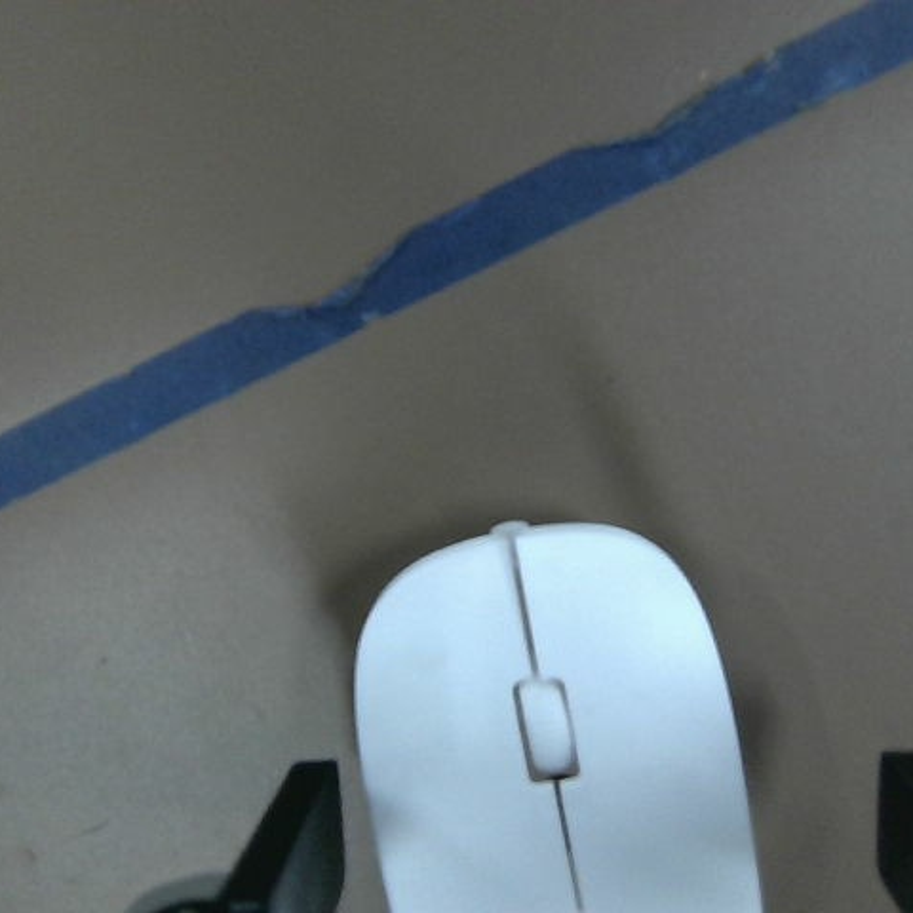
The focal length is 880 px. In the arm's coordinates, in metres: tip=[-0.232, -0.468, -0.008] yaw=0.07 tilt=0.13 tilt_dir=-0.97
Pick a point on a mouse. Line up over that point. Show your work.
Mouse: pixel (548, 746)
Spot straight below the gripper: (605, 781)
Error right in the image: about -0.012 m
Error up in the image: about 0.022 m
Image right, in the arm's axes = (cos(yaw), sin(yaw)) = (cos(0.07), sin(0.07)) = (0.998, 0.070)
Image up, in the arm's axes = (-sin(yaw), cos(yaw)) = (-0.070, 0.998)
Move = error right * image right + error up * image up = -0.012 * (0.998, 0.070) + 0.022 * (-0.070, 0.998) = (-0.014, 0.021) m
New position = tip + move = (-0.232, -0.468) + (-0.014, 0.021) = (-0.246, -0.447) m
Distance to move = sqrt((-0.014)^2 + 0.021^2) = 0.025 m
Lined up before the move (within 0.02 m)? 0.025 >= 0.02, so no
